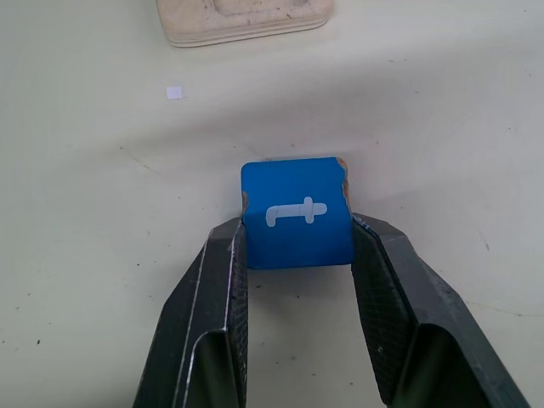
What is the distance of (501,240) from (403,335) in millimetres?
73

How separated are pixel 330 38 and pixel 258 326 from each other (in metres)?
0.105

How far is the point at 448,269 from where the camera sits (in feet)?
0.352

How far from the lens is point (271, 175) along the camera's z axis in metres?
0.102

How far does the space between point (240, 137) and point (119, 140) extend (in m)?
0.041

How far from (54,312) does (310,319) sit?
2.99 inches

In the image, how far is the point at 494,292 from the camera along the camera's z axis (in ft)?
0.347

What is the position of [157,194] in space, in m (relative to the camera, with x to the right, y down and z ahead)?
(-0.036, -0.003, 0.110)

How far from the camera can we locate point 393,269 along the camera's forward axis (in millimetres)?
68

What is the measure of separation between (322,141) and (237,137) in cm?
3.0

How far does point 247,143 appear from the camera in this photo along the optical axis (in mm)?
116

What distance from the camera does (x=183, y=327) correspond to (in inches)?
2.37

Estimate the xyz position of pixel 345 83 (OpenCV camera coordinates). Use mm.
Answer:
(28, -44, 123)

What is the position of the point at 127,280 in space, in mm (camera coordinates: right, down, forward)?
(-43, 24, 103)

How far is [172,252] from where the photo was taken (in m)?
0.106

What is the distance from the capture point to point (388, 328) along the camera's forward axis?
0.067 meters

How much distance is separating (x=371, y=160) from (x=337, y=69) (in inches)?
1.45

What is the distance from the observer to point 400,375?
63 mm
